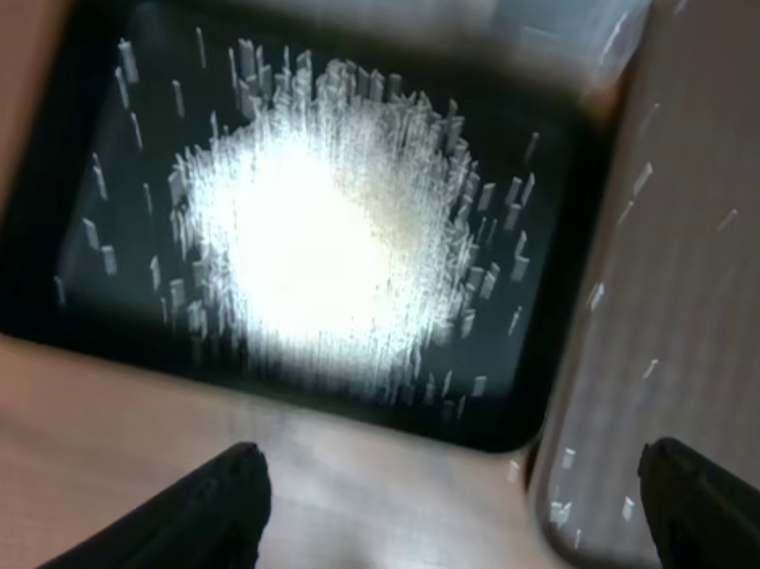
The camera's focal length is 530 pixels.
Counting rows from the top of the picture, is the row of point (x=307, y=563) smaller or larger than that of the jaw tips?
larger
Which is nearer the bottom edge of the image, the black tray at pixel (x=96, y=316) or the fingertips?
the fingertips
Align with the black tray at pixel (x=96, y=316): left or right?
left
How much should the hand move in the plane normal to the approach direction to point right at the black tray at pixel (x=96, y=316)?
0.184 m to the left, 0.063 m down
